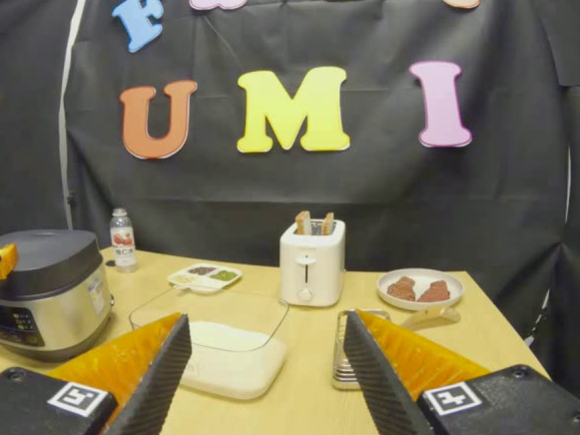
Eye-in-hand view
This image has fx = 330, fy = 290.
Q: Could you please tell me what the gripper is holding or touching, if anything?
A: Nothing, as far as visible.
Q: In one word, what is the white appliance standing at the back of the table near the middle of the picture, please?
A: Toaster
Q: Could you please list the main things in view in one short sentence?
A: A light wooden table holds a rice cooker, a bottle, a divided dish, a white toaster, a plate of brown food, a metal rack and a clear-lidded container, with colourful letters on a black backdrop behind.
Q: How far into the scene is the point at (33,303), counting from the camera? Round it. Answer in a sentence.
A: The point at (33,303) sits 13 inches from the camera.
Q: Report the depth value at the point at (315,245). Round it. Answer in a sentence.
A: The point at (315,245) lies at roughly 25 inches from the camera.
